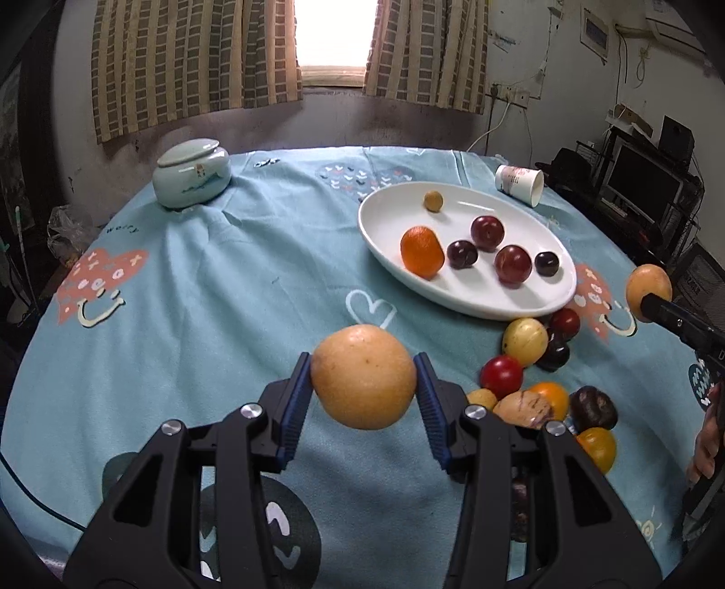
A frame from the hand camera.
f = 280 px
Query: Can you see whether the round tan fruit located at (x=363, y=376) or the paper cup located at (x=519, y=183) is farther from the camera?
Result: The paper cup is more distant.
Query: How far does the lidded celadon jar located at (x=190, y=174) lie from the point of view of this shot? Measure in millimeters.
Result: Somewhere near 321mm.
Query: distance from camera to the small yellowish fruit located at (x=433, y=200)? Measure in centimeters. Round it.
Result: I'd estimate 35cm.
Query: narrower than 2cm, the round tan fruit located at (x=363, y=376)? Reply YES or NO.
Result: NO
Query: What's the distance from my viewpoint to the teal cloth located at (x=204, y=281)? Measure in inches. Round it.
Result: The teal cloth located at (x=204, y=281) sits about 9in away.
